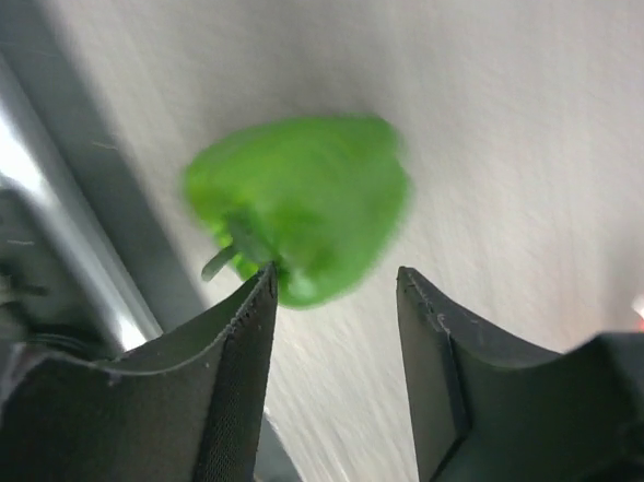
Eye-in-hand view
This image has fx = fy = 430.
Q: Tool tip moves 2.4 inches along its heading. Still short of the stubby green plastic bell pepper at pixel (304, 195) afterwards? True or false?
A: False
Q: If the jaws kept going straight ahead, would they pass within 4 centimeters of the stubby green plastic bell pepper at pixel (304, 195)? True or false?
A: True
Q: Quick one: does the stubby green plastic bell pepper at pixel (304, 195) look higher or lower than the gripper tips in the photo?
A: Higher
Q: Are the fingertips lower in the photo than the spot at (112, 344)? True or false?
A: False
